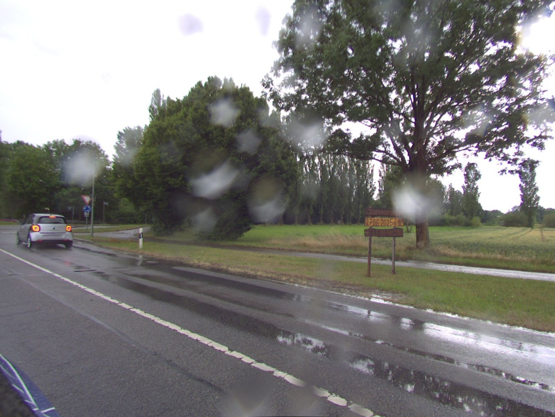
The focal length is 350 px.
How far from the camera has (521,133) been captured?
1397 centimetres

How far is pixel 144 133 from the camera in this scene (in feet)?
85.6

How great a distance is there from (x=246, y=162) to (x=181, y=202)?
6.39 meters

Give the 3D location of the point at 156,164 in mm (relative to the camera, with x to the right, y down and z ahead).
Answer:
(-7095, -2487, 20670)

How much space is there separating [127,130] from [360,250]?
20.3 meters

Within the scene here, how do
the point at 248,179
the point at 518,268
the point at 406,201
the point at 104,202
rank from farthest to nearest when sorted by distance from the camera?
the point at 104,202
the point at 406,201
the point at 248,179
the point at 518,268

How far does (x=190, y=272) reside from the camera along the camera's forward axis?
24394 millimetres

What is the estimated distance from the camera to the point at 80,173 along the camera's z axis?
58.9 meters

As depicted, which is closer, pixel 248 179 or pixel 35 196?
pixel 248 179

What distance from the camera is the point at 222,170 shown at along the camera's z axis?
19.8 meters

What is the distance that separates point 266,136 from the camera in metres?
20.7

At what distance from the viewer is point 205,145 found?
67.5 feet

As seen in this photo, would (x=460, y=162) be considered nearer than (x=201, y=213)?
Yes

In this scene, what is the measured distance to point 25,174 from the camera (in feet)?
186

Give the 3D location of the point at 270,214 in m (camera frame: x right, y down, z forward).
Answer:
(-0.44, 0.37, 21.38)

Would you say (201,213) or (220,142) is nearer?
(220,142)

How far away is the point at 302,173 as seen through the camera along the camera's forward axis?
22945 mm

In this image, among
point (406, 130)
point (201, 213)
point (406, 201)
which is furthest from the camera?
point (406, 201)

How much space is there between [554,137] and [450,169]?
4184mm

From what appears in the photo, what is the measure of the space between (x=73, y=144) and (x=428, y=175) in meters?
69.6

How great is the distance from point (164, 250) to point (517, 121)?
49.6 ft

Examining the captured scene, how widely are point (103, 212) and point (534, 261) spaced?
66314 mm

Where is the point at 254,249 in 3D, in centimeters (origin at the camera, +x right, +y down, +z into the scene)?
(-116, 205, 1791)
